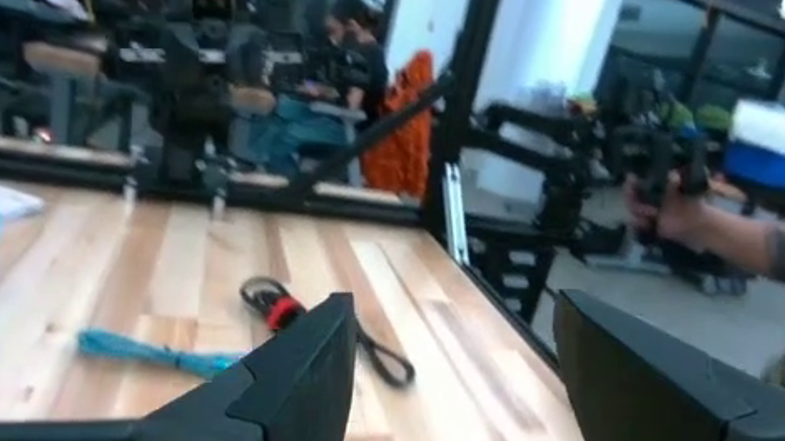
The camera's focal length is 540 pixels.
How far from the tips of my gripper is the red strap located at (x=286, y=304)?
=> around 37 cm
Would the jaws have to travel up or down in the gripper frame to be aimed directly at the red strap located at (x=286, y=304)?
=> down
